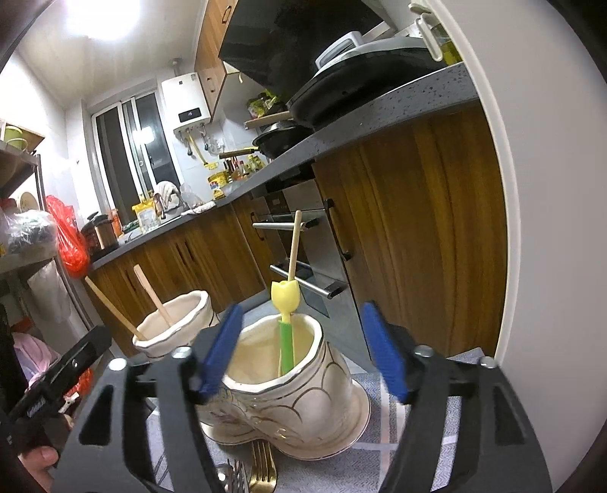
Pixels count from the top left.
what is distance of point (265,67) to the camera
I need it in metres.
1.020 m
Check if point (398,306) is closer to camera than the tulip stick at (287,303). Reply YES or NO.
NO
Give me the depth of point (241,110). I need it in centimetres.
168.8 cm
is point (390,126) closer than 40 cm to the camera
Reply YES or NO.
YES
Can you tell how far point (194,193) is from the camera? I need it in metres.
1.791 m
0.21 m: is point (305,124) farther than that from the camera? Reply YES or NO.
YES
